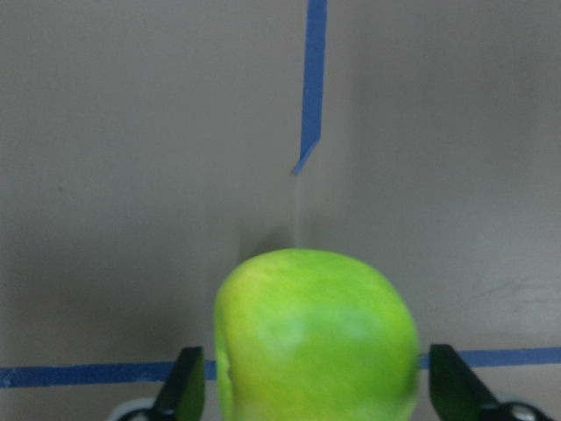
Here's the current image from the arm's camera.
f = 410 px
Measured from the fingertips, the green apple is 0.3 in away.
